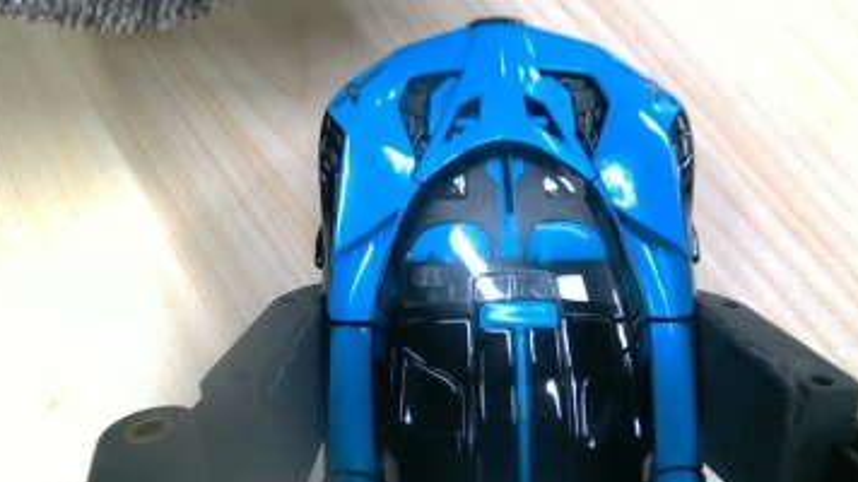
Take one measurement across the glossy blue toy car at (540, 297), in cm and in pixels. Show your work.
True span ≈ 5.5 cm
Opposite edges: (327, 301), (693, 295)
Span in the image = sqrt((693 - 327)^2 + (301 - 295)^2) = 366 px
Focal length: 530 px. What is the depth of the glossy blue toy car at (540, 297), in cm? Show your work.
Distance = focal length * true span / span in the image = 530 * 5.5 / 366 = 8.0 cm
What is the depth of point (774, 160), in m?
0.13
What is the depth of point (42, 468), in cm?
11.6
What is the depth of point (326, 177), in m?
0.08
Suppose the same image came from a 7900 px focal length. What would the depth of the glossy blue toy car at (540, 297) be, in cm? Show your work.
Distance = focal length * true span / span in the image = 7900 * 5.5 / 366 = 118.7 cm
